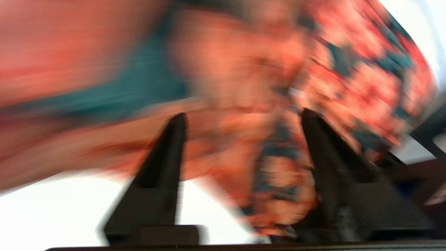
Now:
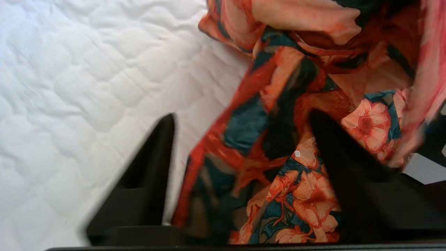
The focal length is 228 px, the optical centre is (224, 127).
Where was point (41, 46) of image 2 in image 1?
out of view
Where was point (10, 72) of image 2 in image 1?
out of view
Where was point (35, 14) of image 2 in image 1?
out of view
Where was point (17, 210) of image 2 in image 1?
out of view
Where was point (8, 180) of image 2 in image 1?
out of view
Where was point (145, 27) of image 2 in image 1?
out of view
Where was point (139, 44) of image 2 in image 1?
out of view
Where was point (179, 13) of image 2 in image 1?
out of view
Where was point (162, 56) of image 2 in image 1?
out of view
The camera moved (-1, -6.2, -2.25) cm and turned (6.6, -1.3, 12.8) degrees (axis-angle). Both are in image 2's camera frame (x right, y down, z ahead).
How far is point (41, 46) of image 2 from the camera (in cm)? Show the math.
Same point in image 1: out of view, so can't triangulate
Depth by eye ~ 41.2 cm
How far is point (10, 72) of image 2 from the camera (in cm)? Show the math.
Same point in image 1: out of view, so can't triangulate
Depth by eye ~ 40.4 cm
